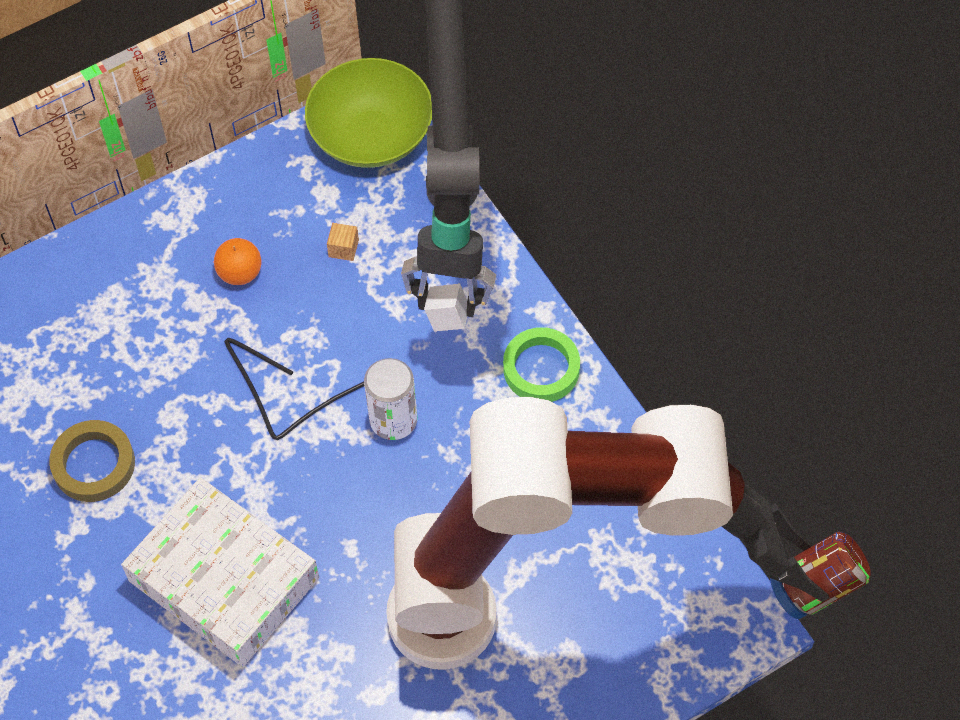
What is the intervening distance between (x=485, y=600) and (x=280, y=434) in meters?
0.380

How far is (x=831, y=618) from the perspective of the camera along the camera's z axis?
3473mm

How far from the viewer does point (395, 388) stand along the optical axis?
8.569 feet

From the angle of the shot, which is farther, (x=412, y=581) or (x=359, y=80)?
(x=359, y=80)

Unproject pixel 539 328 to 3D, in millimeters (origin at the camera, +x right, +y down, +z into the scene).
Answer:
(83, -44, 2764)

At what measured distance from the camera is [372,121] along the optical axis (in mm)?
2959

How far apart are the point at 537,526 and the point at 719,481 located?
0.733 ft

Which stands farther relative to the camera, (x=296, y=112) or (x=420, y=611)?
(x=296, y=112)

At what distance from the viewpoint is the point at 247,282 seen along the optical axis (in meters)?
2.810

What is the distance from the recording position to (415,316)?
2.804 metres

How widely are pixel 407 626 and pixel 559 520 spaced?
14.09 inches

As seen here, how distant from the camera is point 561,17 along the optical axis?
4.108 meters

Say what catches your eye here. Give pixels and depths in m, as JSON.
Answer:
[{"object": "bowl", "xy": [368, 112], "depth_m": 2.967}]

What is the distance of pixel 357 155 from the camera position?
292.8 centimetres

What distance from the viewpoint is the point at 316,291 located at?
9.270 feet

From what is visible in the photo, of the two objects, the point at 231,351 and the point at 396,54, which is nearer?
the point at 231,351

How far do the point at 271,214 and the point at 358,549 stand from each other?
0.547m

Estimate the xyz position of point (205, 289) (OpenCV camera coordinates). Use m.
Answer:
(-0.392, -0.101, 2.830)
